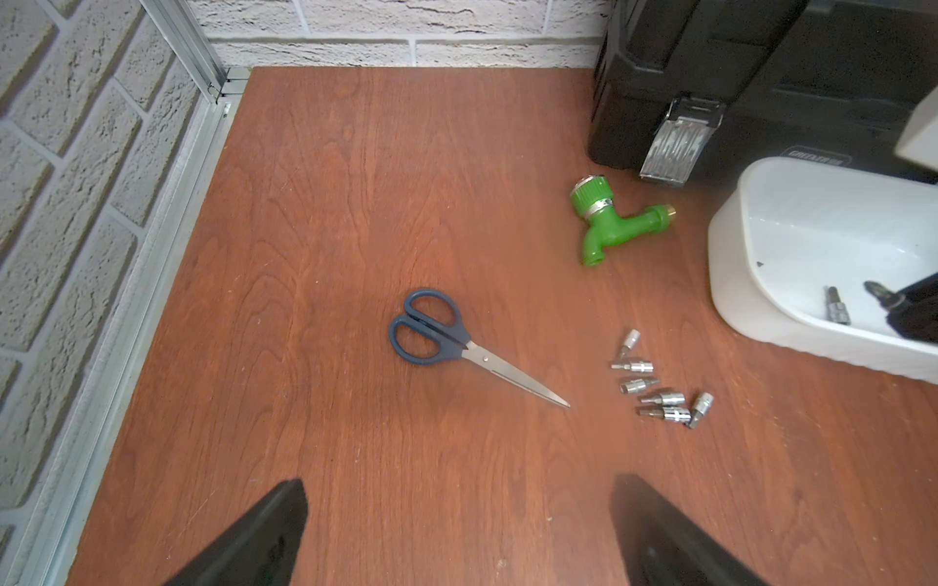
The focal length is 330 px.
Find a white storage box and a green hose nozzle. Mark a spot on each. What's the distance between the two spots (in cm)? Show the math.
White storage box: at (812, 226), depth ~ 34.9 cm
Green hose nozzle: at (610, 230), depth ~ 32.5 cm
Gap in the image plane ~ 22.5 cm
Depth gap = 34.9 - 32.5 = 2.4 cm
Total distance = sqrt(gap in the image plane**2 + depth gap**2) = sqrt(22.5**2 + 2.4**2) = 22.6 cm
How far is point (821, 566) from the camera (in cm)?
24.0
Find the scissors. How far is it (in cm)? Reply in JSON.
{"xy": [451, 336], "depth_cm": 29.5}
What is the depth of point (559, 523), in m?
0.25
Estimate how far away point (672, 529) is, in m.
0.07
